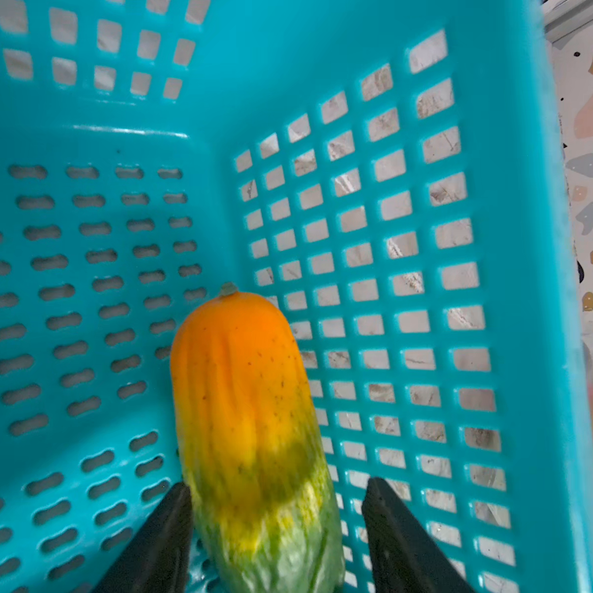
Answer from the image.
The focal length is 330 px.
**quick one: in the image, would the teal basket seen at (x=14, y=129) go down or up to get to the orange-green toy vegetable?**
down

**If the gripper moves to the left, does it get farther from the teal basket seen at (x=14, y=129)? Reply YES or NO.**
NO

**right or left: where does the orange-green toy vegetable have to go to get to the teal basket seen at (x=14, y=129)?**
left

